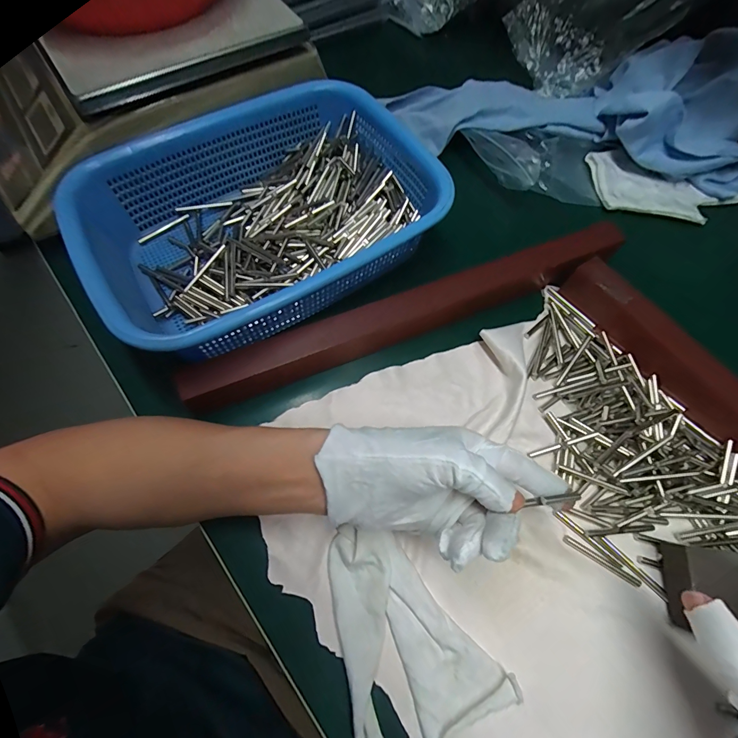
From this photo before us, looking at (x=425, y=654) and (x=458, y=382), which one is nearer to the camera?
(x=425, y=654)

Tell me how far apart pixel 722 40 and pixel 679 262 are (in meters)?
0.23

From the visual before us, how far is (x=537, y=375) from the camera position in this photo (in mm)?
307

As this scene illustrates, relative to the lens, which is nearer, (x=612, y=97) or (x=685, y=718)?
(x=685, y=718)

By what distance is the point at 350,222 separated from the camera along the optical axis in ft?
1.11

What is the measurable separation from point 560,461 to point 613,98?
0.40 meters

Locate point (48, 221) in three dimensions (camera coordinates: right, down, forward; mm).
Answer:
(-274, -126, 308)

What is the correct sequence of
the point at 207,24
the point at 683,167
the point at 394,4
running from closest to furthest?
the point at 207,24, the point at 683,167, the point at 394,4

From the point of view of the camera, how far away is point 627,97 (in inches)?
14.80

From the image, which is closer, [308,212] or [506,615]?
[506,615]

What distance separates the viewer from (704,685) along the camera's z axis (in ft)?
0.75

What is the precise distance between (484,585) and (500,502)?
0.09m

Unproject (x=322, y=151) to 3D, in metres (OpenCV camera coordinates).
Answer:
(-0.046, -0.217, 0.360)

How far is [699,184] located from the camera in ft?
1.27

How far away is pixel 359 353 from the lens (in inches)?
11.92

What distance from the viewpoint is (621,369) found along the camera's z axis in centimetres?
30.3

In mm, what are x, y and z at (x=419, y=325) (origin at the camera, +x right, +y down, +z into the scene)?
(43, -36, 304)

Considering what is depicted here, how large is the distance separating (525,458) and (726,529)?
0.575ft

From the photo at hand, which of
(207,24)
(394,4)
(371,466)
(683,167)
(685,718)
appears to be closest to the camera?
(371,466)

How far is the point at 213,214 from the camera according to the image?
1.159ft

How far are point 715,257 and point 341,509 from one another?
1.789 feet

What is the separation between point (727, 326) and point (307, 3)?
648 millimetres

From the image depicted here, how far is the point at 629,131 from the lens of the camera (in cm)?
37.3
